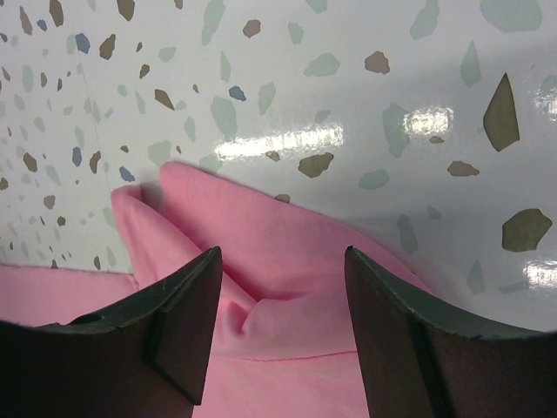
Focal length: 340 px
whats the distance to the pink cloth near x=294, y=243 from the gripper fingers 0.035 m
